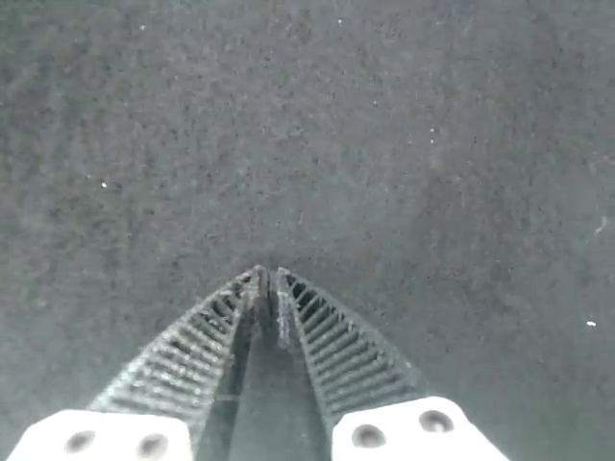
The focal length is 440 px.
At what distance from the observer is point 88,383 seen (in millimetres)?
124

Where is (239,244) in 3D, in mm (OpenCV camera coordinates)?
(-19, 6, 131)

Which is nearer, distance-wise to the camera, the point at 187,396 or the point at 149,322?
the point at 187,396

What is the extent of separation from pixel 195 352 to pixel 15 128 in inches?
3.09

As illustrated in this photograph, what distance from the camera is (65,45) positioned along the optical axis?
4.68 inches

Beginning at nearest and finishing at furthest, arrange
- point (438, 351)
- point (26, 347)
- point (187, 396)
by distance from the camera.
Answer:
point (187, 396) < point (26, 347) < point (438, 351)

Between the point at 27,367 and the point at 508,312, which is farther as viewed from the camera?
the point at 508,312

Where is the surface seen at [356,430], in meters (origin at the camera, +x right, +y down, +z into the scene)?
(0.010, 0.037, 0.079)

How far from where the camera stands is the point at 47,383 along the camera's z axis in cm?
12.3

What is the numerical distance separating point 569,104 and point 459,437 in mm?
116

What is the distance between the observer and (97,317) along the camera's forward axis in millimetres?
125

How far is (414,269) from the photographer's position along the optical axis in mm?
140

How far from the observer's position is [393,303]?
13.9 cm

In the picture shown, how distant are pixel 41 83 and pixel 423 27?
0.111 meters

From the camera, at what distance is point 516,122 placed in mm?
140

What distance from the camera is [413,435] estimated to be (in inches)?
3.08

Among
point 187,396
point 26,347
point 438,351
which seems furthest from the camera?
point 438,351

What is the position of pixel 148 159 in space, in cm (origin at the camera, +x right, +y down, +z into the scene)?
(-4.3, -1.8, 12.3)

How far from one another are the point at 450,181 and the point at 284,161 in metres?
0.053

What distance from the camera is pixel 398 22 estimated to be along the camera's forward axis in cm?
13.3

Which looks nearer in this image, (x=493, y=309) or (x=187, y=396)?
(x=187, y=396)

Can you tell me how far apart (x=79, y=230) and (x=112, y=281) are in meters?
0.017

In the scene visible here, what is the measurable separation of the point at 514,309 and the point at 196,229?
0.106 metres
